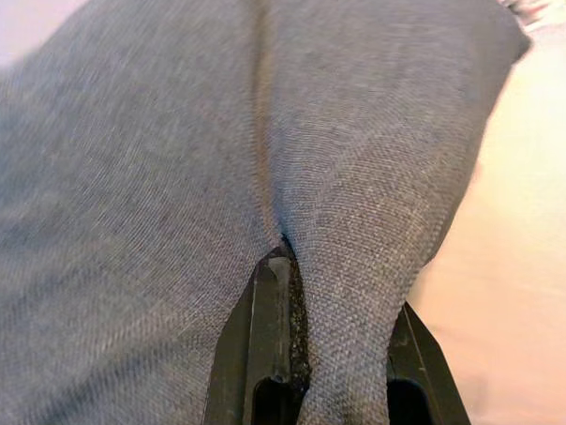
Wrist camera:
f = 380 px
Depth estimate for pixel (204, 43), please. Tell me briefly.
Close to 127 mm.
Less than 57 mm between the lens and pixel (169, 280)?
No
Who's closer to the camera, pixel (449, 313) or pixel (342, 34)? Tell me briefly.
Going with pixel (342, 34).
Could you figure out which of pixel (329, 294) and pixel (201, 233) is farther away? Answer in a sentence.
Pixel (201, 233), it's more distant.
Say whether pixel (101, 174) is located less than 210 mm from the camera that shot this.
Yes
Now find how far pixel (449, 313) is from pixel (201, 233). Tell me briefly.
Roughly 285 mm in a straight line.
